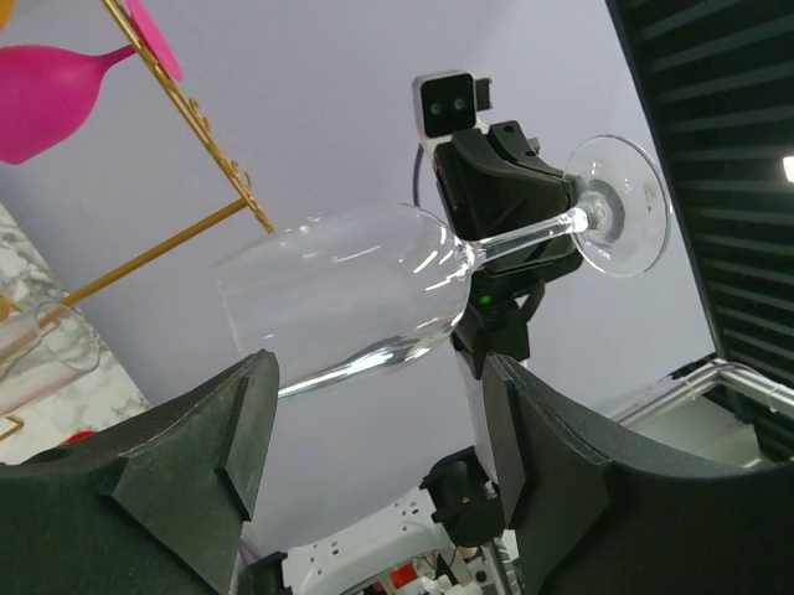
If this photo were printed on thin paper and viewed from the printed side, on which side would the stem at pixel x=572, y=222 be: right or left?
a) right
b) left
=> a
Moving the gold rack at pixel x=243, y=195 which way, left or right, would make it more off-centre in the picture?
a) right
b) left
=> b
